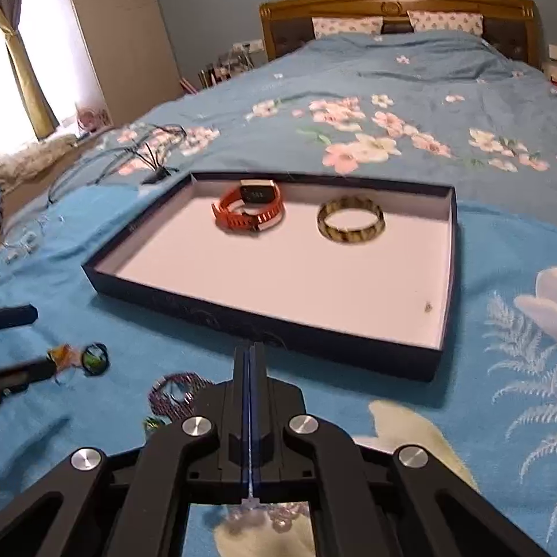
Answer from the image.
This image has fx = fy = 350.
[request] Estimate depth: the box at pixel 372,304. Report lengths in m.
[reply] Approximately 0.235 m.
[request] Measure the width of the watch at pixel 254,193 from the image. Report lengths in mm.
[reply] Somewhere near 72 mm.
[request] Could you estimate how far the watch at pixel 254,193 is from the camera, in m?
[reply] 0.366 m, roughly.
